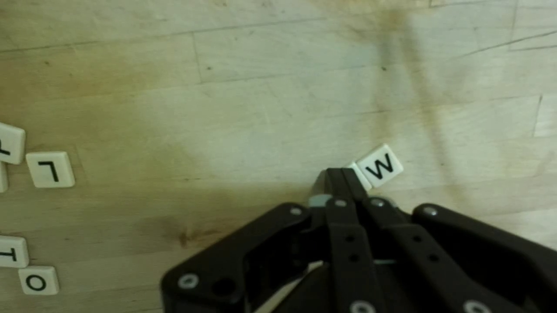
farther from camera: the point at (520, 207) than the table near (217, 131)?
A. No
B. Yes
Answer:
B.
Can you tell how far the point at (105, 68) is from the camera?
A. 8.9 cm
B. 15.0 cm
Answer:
B.
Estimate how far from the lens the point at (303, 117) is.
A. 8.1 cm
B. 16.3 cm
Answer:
B.
